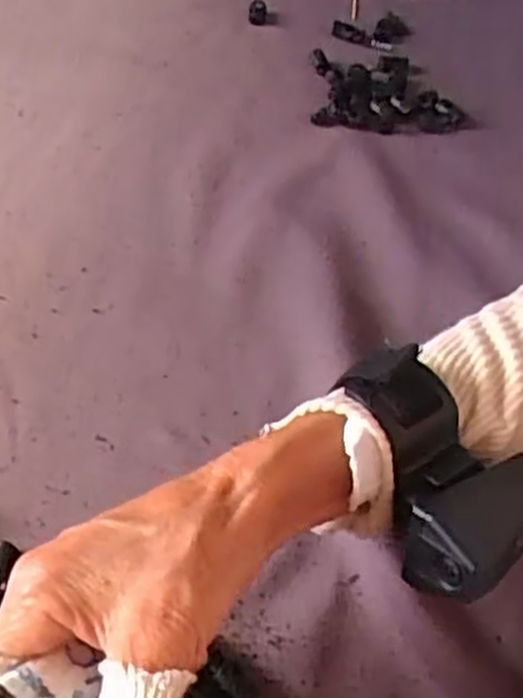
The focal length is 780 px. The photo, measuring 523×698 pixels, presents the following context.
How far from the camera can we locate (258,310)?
0.45 m

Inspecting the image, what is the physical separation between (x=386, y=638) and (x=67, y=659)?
16.7cm

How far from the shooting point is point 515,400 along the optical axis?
329 millimetres

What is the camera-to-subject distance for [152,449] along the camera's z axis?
40.5cm

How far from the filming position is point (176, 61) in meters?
0.57

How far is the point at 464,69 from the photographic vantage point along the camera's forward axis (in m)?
0.62

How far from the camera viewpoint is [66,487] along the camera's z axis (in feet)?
1.27

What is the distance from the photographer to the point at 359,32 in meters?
0.62

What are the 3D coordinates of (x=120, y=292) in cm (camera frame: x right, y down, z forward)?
(-8.2, -3.3, 45.1)

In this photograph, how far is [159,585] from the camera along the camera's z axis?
0.24 m

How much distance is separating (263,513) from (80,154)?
325 millimetres

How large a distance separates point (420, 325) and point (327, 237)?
0.08 metres

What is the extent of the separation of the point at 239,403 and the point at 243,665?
0.423 feet

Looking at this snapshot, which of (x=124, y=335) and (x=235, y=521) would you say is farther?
(x=124, y=335)

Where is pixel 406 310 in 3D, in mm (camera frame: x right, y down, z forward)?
(85, -24, 469)

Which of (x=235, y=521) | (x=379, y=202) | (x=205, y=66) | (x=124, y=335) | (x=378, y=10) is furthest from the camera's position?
(x=378, y=10)

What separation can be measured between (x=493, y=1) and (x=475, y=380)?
1.646ft

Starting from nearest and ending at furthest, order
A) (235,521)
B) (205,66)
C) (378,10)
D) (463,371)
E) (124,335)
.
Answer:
(235,521)
(463,371)
(124,335)
(205,66)
(378,10)

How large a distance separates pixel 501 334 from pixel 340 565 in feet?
0.43

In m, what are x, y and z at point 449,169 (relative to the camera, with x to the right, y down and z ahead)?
(0.132, -0.126, 0.551)

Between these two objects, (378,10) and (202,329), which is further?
(378,10)

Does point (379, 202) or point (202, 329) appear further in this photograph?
point (379, 202)

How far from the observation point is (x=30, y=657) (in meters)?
0.24
